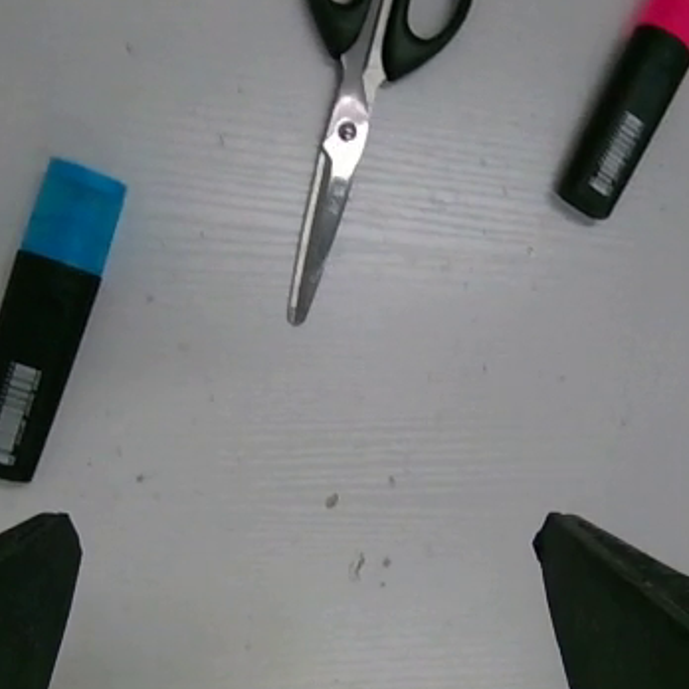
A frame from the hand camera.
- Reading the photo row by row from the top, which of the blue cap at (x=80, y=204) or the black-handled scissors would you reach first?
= the black-handled scissors
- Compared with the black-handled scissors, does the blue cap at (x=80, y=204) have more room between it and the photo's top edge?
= yes
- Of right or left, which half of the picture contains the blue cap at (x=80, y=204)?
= left
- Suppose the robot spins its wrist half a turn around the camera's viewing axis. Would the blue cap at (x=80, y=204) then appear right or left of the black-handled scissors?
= right
